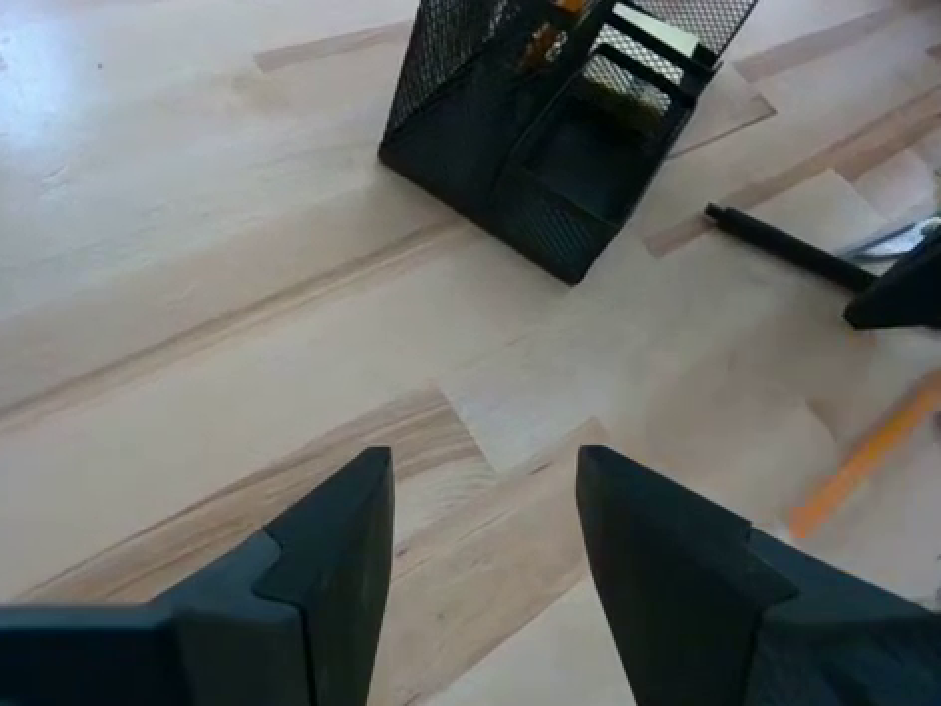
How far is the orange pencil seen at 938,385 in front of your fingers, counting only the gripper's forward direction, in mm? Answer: 185 millimeters
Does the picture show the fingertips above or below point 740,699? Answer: Above
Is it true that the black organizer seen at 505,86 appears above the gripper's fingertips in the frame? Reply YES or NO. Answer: YES
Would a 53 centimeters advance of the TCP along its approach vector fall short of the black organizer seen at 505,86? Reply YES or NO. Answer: NO
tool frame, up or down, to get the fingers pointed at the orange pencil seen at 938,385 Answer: Down
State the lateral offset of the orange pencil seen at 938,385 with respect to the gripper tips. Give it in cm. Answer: Right by 23.1 centimeters
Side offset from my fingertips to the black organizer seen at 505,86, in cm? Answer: Right by 2.7 centimeters
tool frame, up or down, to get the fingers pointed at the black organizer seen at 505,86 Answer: Up
